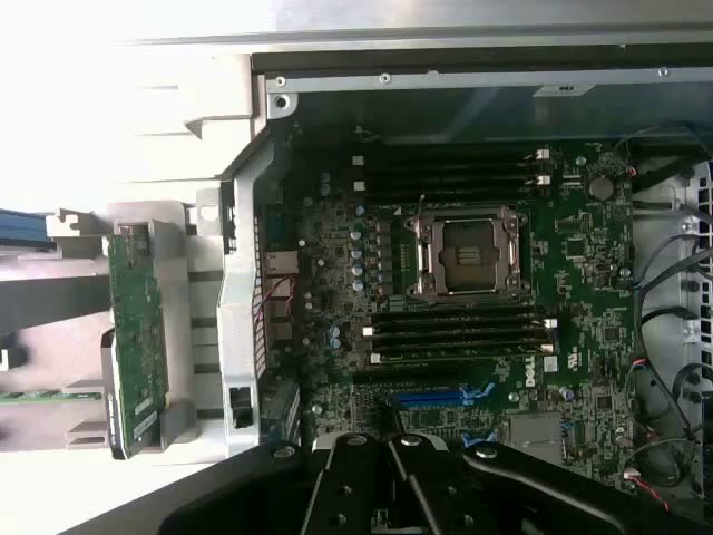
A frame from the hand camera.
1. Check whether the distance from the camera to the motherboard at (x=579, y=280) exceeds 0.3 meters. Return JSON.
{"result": true}
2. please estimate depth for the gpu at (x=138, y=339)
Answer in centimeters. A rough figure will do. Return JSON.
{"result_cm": 31}
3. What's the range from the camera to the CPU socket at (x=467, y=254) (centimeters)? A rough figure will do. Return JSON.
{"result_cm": 36}
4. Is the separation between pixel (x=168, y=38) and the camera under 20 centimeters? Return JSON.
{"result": false}
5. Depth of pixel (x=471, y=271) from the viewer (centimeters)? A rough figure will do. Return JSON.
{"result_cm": 36}
